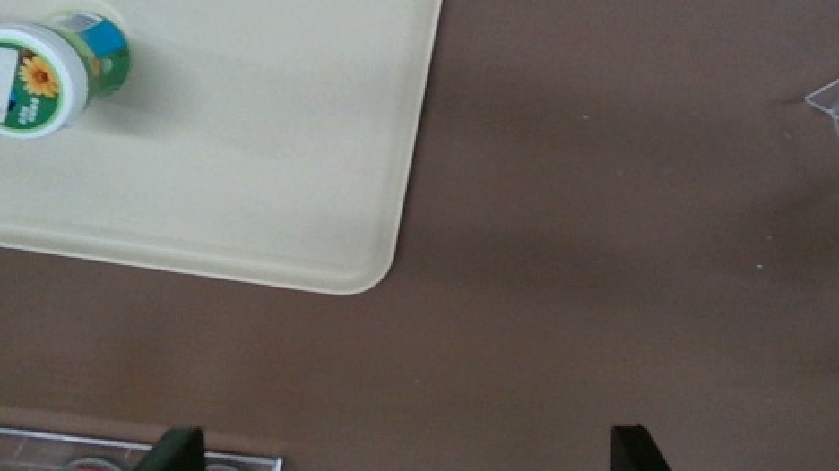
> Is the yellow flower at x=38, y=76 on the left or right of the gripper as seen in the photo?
Going by the photo, left.
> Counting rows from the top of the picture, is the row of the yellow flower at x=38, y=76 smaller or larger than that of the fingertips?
The row number is smaller for the yellow flower at x=38, y=76.
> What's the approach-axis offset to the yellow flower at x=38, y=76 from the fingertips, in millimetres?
Looks like 183 mm.
